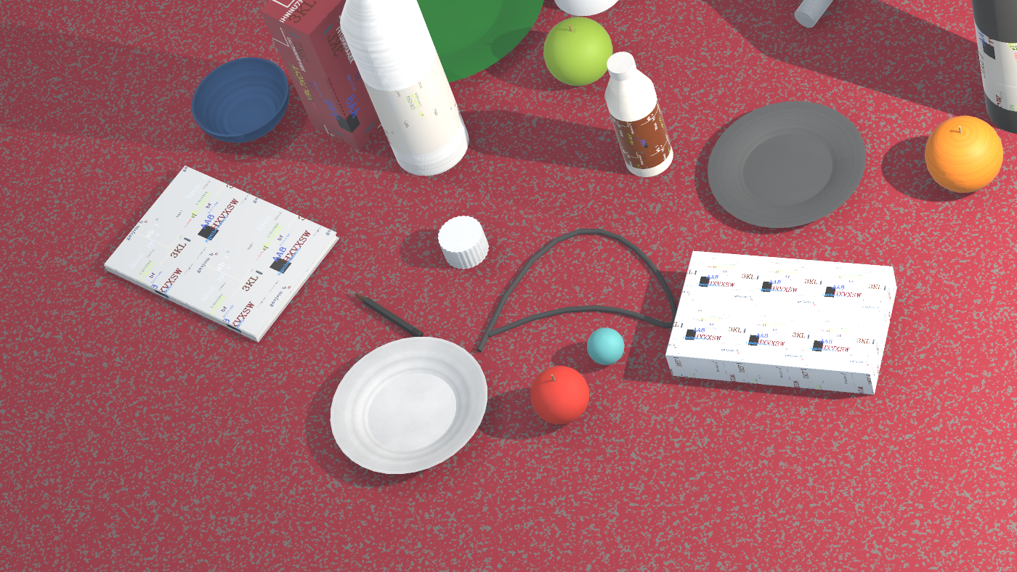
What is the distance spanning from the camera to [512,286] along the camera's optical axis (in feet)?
9.761

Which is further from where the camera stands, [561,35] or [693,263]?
[561,35]

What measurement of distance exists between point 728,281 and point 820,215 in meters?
0.138

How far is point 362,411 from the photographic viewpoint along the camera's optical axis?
2922 millimetres

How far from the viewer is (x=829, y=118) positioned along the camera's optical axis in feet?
9.844

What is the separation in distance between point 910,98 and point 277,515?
2.748 ft

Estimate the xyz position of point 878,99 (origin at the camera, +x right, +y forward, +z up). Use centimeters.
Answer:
(41.2, 301.7, 20.8)

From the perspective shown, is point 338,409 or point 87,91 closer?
point 338,409

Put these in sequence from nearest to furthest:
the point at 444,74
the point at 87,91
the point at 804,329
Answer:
the point at 804,329
the point at 444,74
the point at 87,91

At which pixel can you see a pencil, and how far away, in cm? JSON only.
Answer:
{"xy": [389, 316], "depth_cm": 298.6}

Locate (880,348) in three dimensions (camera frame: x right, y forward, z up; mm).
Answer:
(385, 2804, -65)

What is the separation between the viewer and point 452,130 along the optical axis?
3066mm

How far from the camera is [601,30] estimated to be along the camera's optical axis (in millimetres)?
3089

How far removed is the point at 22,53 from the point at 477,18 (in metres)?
0.585

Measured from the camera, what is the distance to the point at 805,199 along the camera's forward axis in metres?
2.955

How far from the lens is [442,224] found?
120.27 inches

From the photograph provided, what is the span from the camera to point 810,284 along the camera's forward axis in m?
2.843

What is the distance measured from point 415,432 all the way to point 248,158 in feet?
1.527

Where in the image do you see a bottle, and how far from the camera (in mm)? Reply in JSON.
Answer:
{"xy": [637, 117], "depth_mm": 2944}
